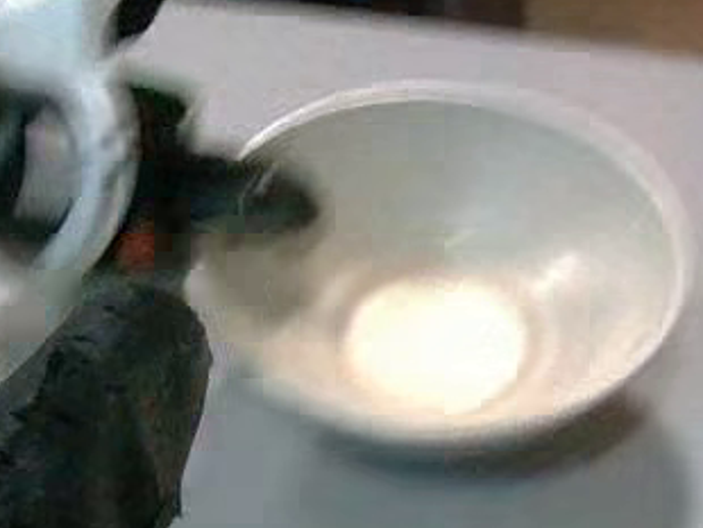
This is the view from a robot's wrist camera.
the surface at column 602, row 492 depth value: 28 centimetres
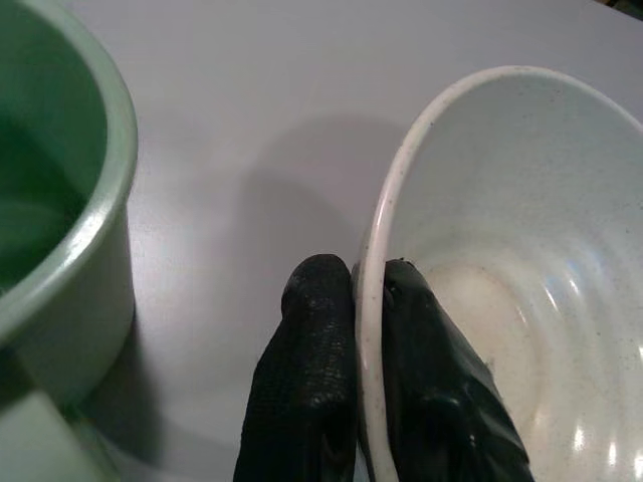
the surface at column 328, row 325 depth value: 7 centimetres
